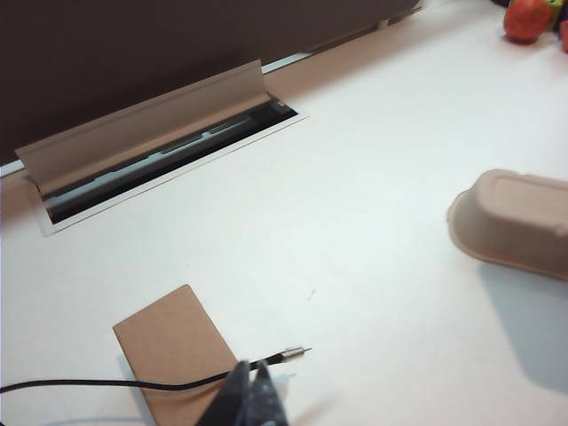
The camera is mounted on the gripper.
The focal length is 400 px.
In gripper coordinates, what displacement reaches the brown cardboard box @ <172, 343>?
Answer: The gripper should go 83 millimeters left, 157 millimeters down and 156 millimeters forward.
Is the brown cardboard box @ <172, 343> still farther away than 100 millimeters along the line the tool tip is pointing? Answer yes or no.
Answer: Yes.
